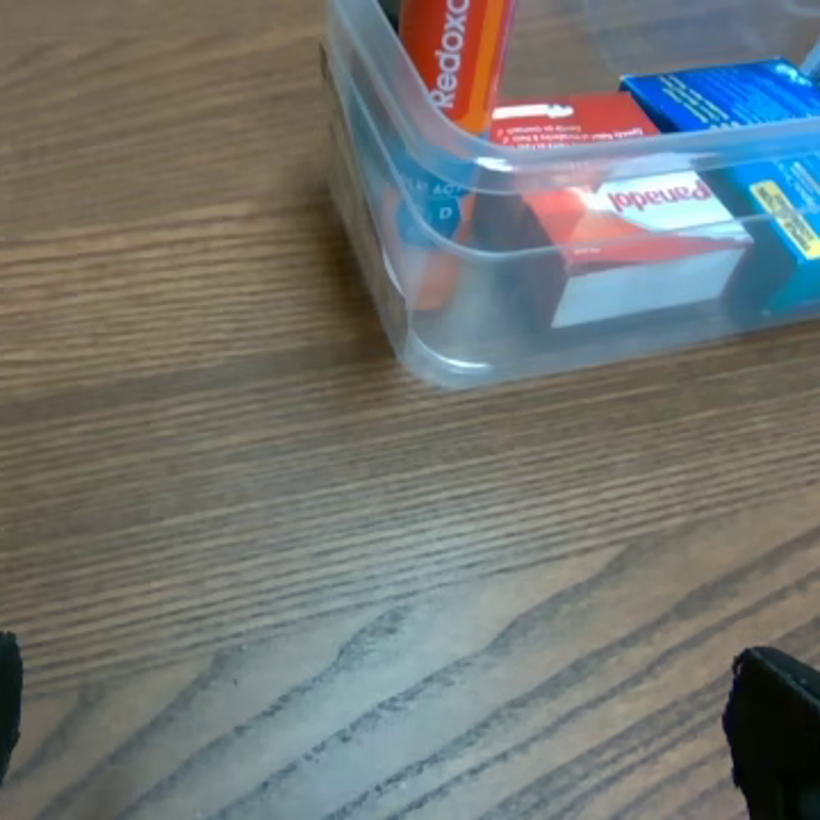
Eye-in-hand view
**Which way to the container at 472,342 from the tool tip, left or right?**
Hmm, right.

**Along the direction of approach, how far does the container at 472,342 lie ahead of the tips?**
0.138 m from the fingertips.

